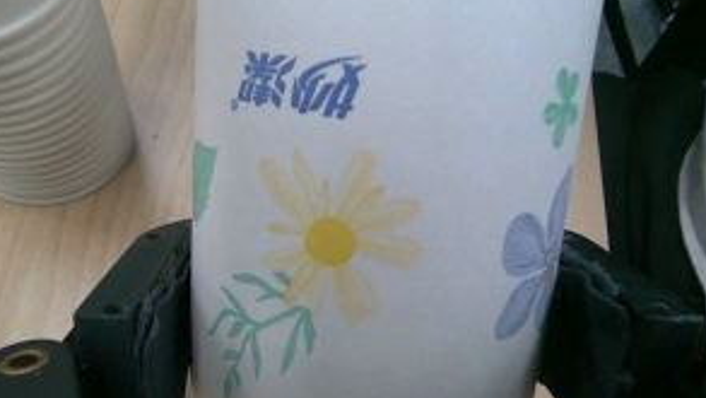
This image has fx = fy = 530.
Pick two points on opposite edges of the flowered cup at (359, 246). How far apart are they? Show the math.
True span ≈ 5.2 cm
Edges: (197, 241), (558, 253)
Span in the image = sqrt((558 - 197)^2 + (253 - 241)^2) = 361 px
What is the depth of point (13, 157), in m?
0.187
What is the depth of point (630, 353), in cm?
6.8
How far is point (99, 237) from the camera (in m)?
0.220
